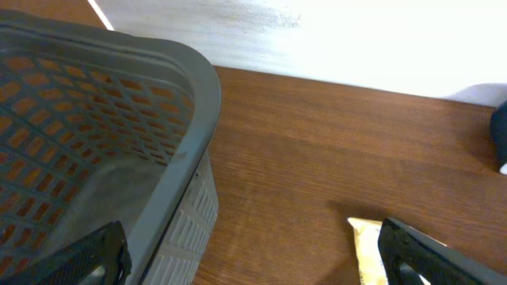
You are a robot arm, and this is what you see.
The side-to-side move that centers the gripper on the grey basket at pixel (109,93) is 6 inches to the left.
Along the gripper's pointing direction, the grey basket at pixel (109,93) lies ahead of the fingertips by 8 inches.
